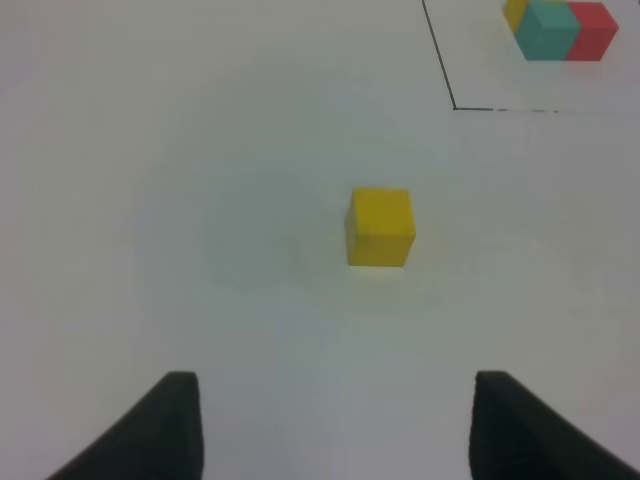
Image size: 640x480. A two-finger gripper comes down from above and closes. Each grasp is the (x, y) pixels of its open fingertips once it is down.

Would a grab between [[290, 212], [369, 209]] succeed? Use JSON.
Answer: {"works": false, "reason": "finger_hits_object"}

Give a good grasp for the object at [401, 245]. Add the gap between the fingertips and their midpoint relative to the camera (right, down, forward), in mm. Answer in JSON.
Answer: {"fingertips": [[332, 234], [419, 238]], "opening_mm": 61, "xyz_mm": [35, -5, 421]}

